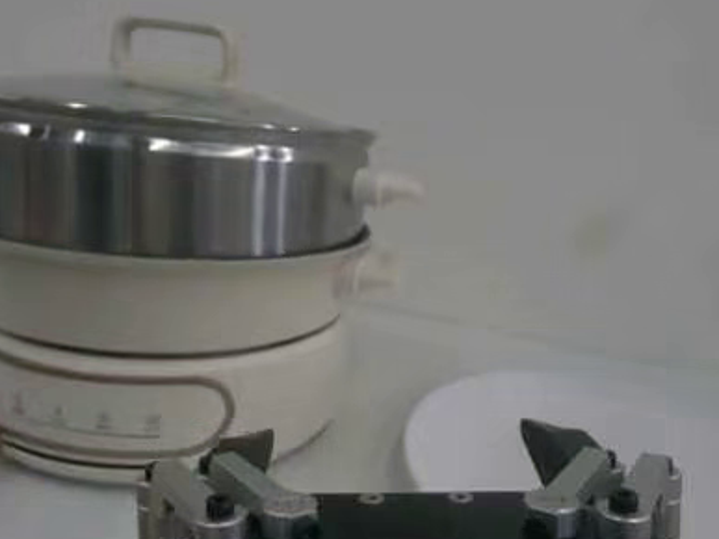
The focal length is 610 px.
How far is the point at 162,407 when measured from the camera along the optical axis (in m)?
0.35

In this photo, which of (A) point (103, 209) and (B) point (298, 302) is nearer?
(A) point (103, 209)

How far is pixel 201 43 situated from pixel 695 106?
57.6cm

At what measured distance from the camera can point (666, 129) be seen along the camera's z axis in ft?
2.17

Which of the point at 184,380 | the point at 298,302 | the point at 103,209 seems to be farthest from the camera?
the point at 298,302

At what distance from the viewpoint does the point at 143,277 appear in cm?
32.3

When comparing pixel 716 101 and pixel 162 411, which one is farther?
pixel 716 101

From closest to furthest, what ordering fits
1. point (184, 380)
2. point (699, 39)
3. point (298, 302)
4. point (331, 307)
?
point (184, 380)
point (298, 302)
point (331, 307)
point (699, 39)

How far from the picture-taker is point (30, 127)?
0.30m

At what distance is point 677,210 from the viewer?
67.4cm

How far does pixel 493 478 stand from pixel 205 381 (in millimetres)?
208

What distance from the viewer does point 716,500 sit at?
418 mm

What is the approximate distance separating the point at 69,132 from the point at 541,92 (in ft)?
1.75

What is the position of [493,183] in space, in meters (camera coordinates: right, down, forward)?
(0.156, -0.100, 0.717)

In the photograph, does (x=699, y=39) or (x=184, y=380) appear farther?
(x=699, y=39)

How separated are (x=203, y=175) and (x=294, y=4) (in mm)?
492

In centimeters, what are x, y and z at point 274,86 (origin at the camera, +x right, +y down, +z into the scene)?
(-10.4, -22.2, 75.9)

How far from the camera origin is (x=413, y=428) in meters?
0.43

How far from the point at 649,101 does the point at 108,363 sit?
601 mm

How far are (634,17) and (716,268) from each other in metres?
0.29

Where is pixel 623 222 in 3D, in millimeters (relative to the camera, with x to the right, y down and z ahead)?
(300, -53, 690)

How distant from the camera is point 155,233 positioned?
319 millimetres

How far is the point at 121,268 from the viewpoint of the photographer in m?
0.32
